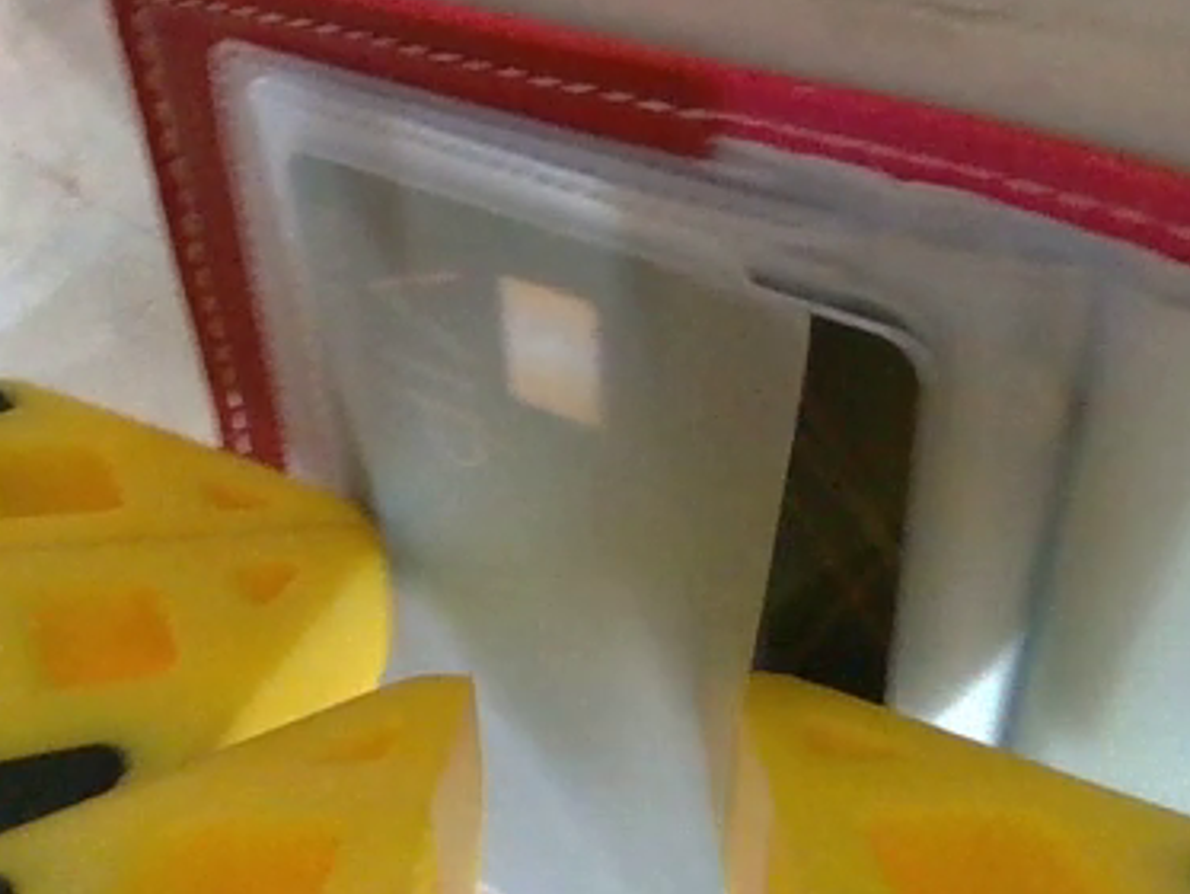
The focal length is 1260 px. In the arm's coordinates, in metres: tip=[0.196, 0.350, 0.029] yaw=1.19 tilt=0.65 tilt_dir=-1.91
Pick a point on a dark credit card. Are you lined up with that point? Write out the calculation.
Dark credit card: at (847, 490)
Going straight down, the gripper lands at: (662, 667)
Gap right in the picture: about 0.013 m
Gap up in the picture: about 0.024 m
Picture right, in the arm's axes = (cos(yaw), sin(yaw)) = (cos(1.19), sin(1.19)) = (0.372, 0.928)
Picture up, in the arm's axes = (-sin(yaw), cos(yaw)) = (-0.928, 0.372)
Move = gap right * picture right + gap up * picture up = 0.013 * (0.372, 0.928) + 0.024 * (-0.928, 0.372) = (-0.017, 0.021) m
Target = tip + move = (0.196, 0.350) + (-0.017, 0.021) = (0.179, 0.371) m
Distance to move = sqrt((-0.017)^2 + 0.021^2) = 0.027 m
Lined up (within 0.02 m)? 0.027 >= 0.02, so no
